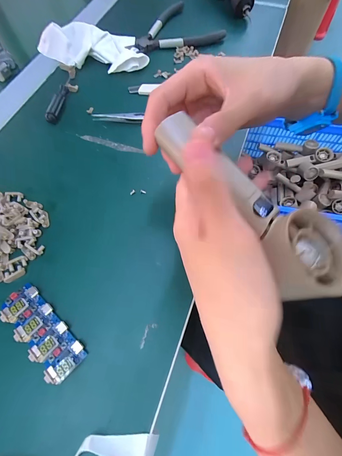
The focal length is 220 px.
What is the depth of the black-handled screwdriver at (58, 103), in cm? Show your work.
Opposite edges: (66, 82), (52, 124)
Physical size parallel to the image plane: about 5.9 cm
Apparent size = sqrt((66 - 52)^2 + (124 - 82)^2) = 44 px
Depth = focal length * physical size / apparent size = 220 * 5.9 / 44 = 29.5 cm
